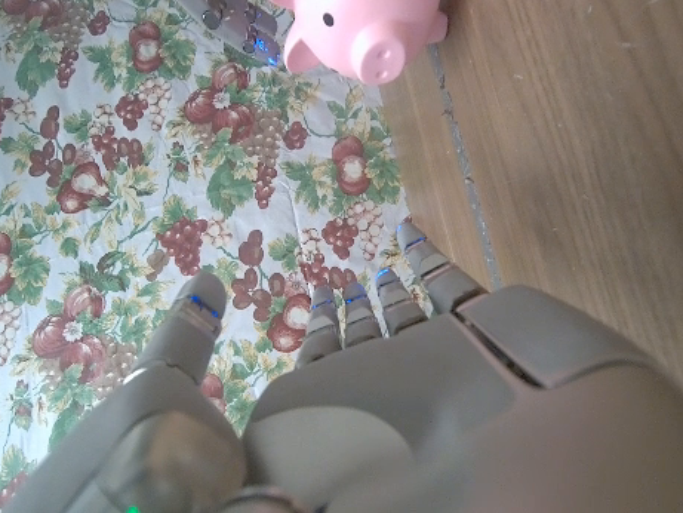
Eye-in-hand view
How far is the spot at pixel <529, 232> to the spot at pixel <205, 226>, in centimetres? No need to be exact.
49

I'd like to know which is nearer the camera: the spot at pixel <98, 390> or the spot at pixel <529, 232>.
spot at pixel <529, 232>

How long would a straight line from the spot at pixel <270, 76> to the spot at pixel <273, 369> be, in centimetres? No need to be exact.
46

distance from camera to the spot at pixel <273, 369>, in centimetres? No need to be exact.
52

how far between the spot at pixel <227, 85> and the spot at pixel <98, 390>
Answer in centimetres. No need to be exact.
50

So how far away from us is the spot at pixel <227, 85> in this picture, in centimetres? No need to be exact.
59

Checking: how far is the spot at pixel <205, 226> from my camera right now, in centimetres? No need to be exact.
55

